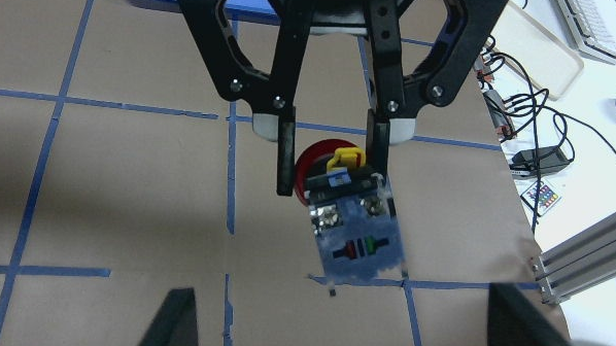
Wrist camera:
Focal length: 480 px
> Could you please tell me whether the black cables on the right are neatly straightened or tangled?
The black cables are loosely looped and tangled.
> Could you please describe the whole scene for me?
A dark two-fingered gripper reaches over a tan surface marked with blue lines in a grid. Near its fingertips are a blue-grey blocky object with a small green part, a bit of yellow and something round and red. On the right, some black cables and other items lie on a white surface.
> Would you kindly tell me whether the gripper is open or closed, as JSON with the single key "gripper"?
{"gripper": "partly open"}
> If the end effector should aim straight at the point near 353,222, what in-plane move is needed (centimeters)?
Right: 0.7 centimetres / up: 1.9 centimetres.
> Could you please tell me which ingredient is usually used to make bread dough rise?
Yeast
